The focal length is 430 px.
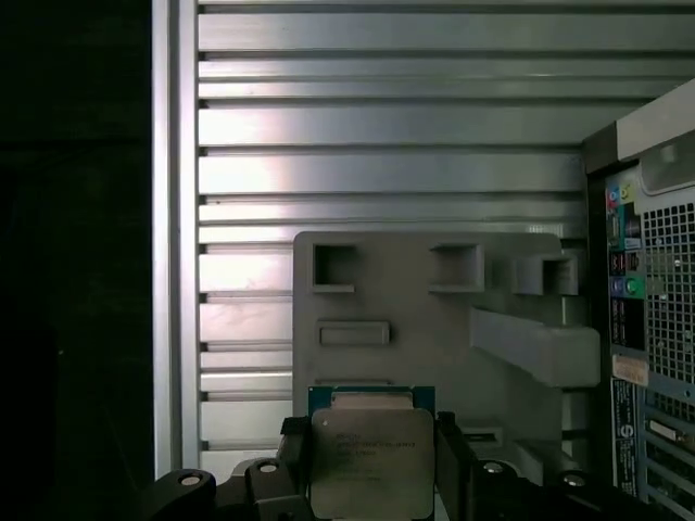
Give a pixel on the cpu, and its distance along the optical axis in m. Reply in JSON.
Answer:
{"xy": [369, 461], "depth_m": 0.148}

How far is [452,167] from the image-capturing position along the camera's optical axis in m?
0.355

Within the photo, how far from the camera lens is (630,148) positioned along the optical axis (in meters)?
0.290

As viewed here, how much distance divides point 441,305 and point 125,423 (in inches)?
45.57

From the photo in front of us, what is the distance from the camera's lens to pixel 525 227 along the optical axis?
35.6 centimetres

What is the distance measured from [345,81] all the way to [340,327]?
0.201 m

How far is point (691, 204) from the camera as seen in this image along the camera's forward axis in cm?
25.9

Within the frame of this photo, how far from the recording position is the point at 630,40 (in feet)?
1.184

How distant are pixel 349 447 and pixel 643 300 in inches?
10.32

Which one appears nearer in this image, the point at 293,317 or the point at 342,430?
the point at 342,430

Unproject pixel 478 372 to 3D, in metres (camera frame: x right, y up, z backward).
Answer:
(0.107, -0.087, -0.345)

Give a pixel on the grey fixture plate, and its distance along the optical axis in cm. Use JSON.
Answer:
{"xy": [434, 327], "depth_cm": 34.5}

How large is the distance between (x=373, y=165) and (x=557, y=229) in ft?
0.533

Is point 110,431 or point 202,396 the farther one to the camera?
point 110,431

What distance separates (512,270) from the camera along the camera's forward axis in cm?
34.7

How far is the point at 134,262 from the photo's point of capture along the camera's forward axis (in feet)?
3.902

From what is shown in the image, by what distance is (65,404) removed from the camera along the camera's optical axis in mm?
1180

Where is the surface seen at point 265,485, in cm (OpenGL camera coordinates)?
(-1.9, -5.2, -10.0)

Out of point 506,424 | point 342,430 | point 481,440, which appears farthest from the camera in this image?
point 506,424
